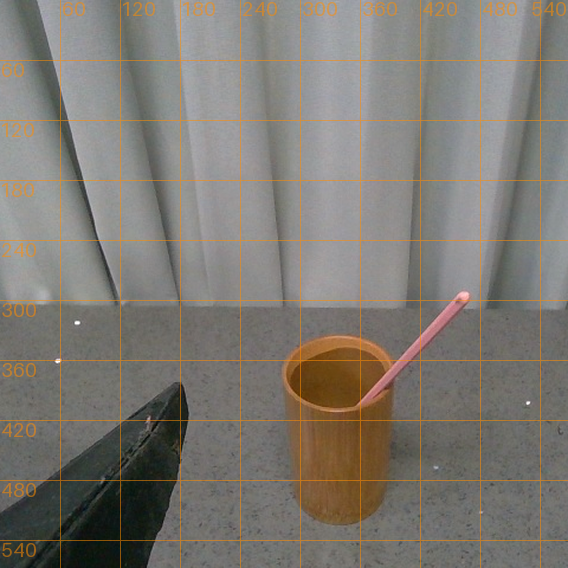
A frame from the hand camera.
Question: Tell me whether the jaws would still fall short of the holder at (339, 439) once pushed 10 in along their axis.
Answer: No

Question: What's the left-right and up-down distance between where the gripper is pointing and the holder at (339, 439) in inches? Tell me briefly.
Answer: 0.2 in left and 7.2 in down, roughly.

